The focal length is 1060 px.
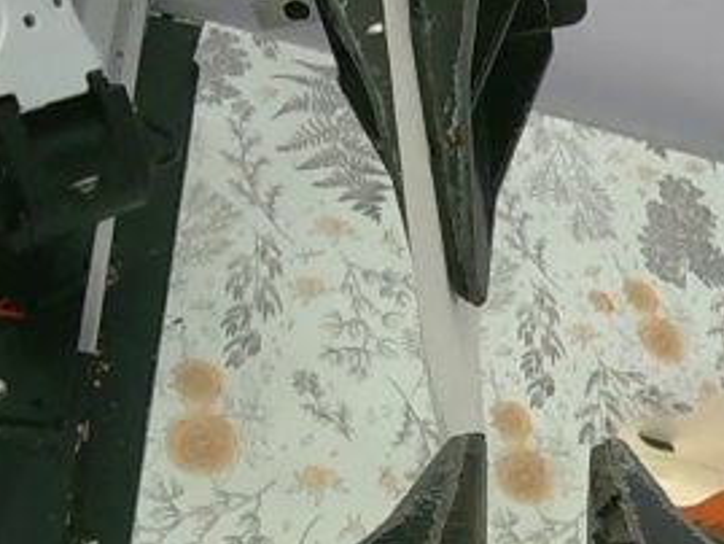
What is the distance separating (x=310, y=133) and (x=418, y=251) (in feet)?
1.993

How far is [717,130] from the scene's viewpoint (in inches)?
39.09

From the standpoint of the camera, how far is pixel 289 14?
260 mm

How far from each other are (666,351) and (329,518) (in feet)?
0.997

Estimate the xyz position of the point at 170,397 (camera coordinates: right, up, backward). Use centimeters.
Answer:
(-10.8, -7.3, -63.4)

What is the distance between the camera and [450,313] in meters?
0.202

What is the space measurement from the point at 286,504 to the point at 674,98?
1.858ft

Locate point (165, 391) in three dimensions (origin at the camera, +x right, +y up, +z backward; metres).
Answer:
(-0.111, -0.070, -0.635)

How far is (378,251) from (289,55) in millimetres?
188

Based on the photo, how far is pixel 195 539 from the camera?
1.924 ft

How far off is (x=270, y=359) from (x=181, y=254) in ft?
0.295

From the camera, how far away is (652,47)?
0.913 meters

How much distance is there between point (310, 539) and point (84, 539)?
0.119 m

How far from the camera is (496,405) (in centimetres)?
69.6

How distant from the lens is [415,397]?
0.684 metres

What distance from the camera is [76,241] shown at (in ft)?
2.059

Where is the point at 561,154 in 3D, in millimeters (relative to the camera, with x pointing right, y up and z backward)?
(166, 97, -868)

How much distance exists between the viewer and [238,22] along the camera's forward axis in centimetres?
89.5
